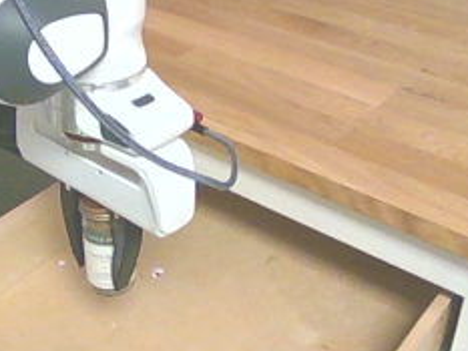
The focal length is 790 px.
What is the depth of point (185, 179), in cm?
62.7
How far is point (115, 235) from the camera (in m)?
0.70
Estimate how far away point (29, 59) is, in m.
0.52
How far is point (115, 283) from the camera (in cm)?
72.6
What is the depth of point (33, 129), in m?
0.72
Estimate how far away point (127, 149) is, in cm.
61.5
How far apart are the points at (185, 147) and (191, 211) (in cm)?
5.5
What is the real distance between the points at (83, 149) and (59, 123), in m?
0.05
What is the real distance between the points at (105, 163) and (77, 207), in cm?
8.5
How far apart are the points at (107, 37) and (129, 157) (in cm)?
10.2
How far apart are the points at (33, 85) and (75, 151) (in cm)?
16.2
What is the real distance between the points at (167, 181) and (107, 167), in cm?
6.8
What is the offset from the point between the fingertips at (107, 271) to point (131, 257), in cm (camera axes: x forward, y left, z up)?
-3.3, -2.5, 1.9
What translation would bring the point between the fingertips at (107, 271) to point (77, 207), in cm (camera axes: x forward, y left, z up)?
-2.5, 2.6, 6.4
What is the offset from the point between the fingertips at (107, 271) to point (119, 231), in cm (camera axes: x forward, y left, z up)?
-5.9, -1.6, 4.6
